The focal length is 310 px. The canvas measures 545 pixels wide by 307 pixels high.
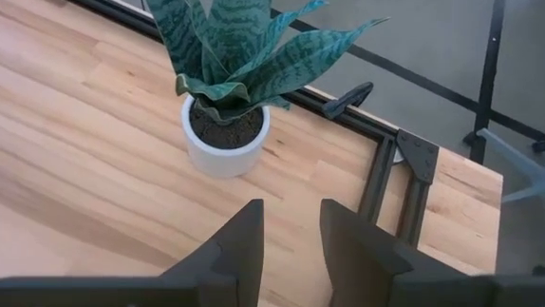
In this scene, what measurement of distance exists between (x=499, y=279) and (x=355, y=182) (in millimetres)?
380

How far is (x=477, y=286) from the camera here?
3.9cm

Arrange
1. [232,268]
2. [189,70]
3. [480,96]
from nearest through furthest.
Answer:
1. [232,268]
2. [189,70]
3. [480,96]

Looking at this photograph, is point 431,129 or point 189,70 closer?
point 189,70

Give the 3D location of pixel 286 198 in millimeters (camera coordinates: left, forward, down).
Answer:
(-17, 382, 55)

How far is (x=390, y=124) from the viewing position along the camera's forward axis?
0.44 metres

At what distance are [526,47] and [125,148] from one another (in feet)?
7.72

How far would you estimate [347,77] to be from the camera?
5.180 feet

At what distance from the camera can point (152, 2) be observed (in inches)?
9.06

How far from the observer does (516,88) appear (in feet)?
5.65

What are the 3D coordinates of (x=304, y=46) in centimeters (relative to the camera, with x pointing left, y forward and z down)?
(-2.6, 25.8, -8.9)

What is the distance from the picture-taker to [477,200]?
424mm

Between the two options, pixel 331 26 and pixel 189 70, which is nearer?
pixel 189 70

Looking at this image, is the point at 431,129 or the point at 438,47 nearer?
the point at 431,129

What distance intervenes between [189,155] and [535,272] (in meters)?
1.59

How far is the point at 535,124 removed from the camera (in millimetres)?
1641

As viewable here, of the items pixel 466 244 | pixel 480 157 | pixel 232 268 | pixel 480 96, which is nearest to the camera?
pixel 232 268

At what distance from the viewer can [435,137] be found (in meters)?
1.52

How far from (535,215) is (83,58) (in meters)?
1.80

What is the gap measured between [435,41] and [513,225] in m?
1.05

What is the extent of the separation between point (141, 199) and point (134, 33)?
24.7 cm

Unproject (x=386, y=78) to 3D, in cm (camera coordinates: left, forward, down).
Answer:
(-59.7, 161.9, -39.1)

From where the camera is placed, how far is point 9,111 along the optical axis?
36.6cm
